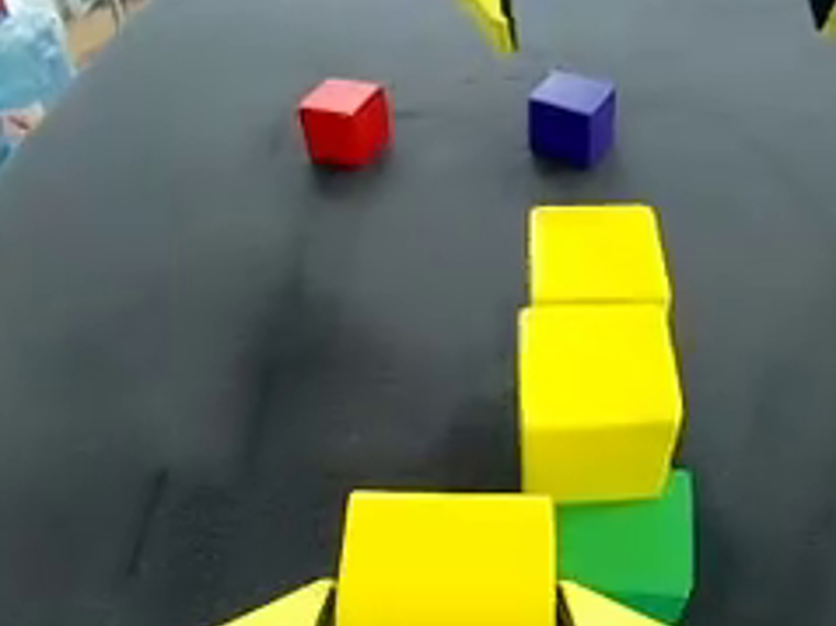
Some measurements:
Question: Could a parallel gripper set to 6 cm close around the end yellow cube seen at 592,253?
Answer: yes

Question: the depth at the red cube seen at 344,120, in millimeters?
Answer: Depth: 324 mm.

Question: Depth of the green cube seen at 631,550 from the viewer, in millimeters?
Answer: Its depth is about 144 mm.

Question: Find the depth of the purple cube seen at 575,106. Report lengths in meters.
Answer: The purple cube seen at 575,106 sits about 0.308 m away.

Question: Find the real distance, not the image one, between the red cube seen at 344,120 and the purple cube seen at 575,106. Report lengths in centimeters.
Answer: Roughly 10.3 cm.

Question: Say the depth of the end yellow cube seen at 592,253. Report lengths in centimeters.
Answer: Roughly 16.4 cm.

